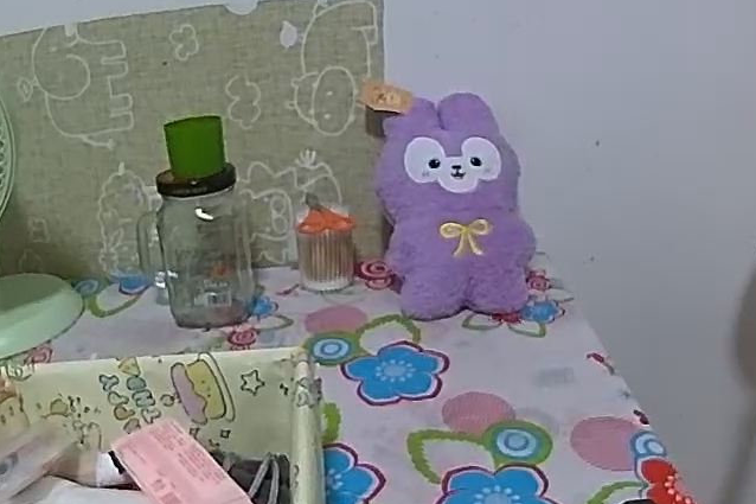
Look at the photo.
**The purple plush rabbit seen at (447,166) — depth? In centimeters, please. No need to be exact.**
about 65 cm

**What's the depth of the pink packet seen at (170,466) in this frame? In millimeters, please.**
about 369 mm

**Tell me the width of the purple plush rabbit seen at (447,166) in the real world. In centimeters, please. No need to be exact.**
about 12 cm

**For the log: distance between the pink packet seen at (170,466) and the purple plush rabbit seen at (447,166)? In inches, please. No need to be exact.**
about 16 in

